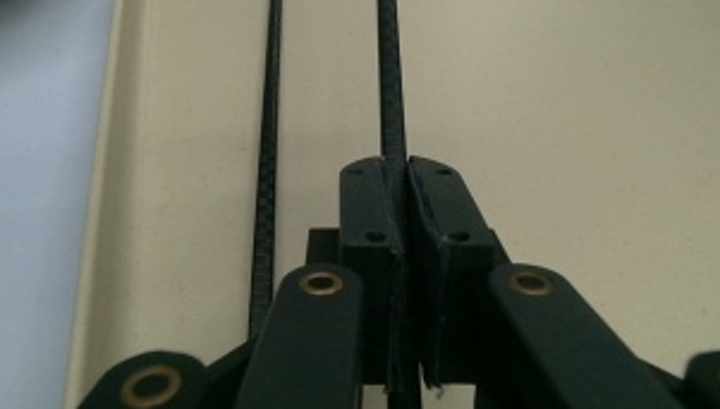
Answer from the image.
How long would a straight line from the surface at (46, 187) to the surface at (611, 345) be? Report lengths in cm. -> ~13.2 cm
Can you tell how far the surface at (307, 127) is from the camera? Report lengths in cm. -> 15.6 cm from the camera.
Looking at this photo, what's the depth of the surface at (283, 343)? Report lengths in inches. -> About 2.4 in from the camera.
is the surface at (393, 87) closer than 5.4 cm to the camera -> no
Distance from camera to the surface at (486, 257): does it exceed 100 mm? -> no
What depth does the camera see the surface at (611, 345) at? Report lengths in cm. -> Estimated at 6.0 cm.
